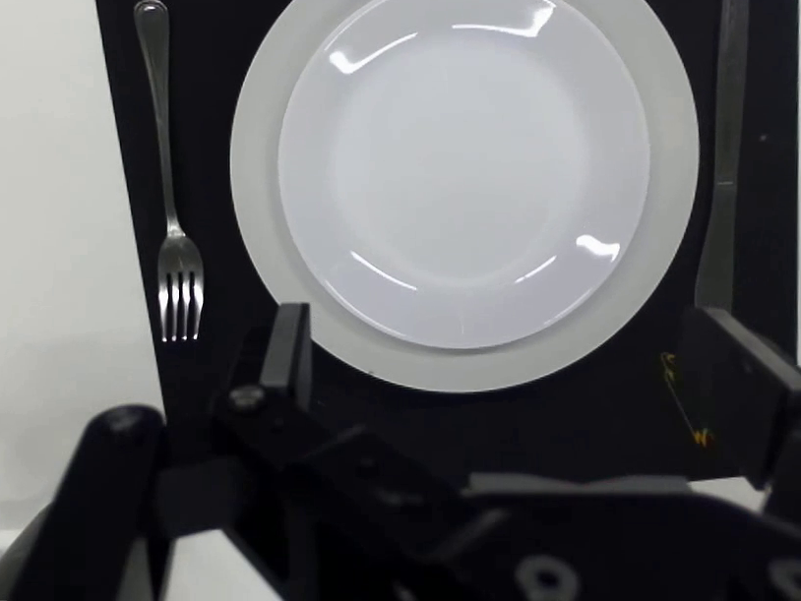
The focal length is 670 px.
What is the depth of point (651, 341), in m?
0.387
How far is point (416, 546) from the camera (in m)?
0.076
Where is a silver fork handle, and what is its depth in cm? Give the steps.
Pixel: (148, 12)
Endpoints: (150, 0), (164, 209)
Apparent span = sqrt((164 - 150)^2 + (209 - 0)^2) = 209 px
Actual span ≈ 11.2 cm
Depth = focal length * actual span / apparent span = 670 * 11.2 / 209 = 35.9 cm
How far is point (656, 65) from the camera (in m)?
0.343
